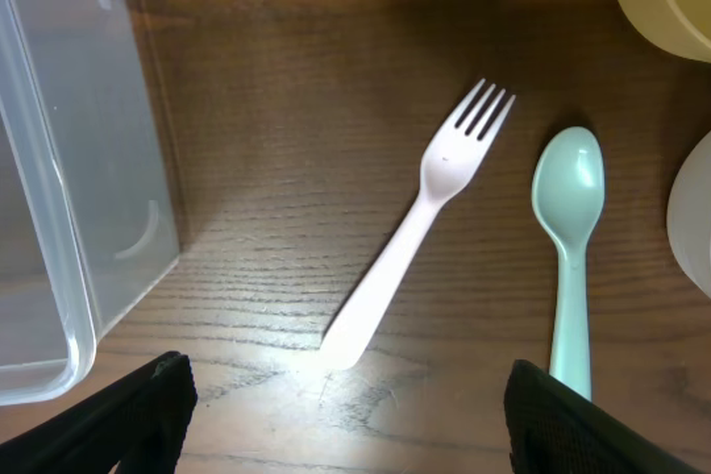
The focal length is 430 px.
claw alignment to the mint-green plastic spoon: Right: 0.103m, up: 0.011m
fingertip distance (the container at column 53, row 238): 0.090m
jaw tip to the fork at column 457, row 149 distance: 0.140m
the mint-green plastic spoon observed depth: 0.197m
